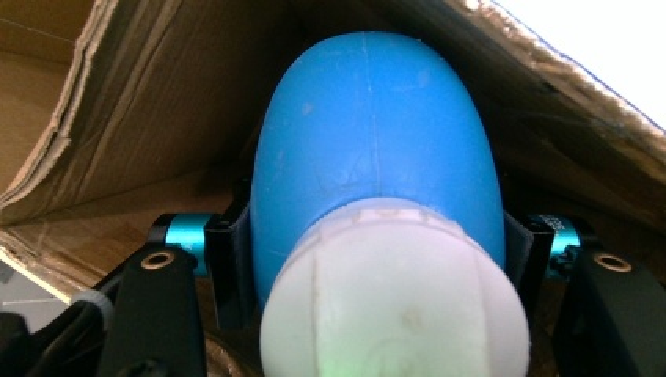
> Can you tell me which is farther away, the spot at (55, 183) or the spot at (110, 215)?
spot at (110, 215)
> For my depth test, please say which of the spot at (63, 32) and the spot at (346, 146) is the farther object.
spot at (63, 32)
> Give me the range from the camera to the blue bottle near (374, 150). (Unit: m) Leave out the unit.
0.075
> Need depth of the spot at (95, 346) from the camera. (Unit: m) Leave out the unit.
0.065
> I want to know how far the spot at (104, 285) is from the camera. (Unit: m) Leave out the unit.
0.069
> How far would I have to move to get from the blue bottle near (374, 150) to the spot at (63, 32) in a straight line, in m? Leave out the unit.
0.187
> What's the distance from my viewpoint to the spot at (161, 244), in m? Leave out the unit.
0.081
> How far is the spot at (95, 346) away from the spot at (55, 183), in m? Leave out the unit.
0.042
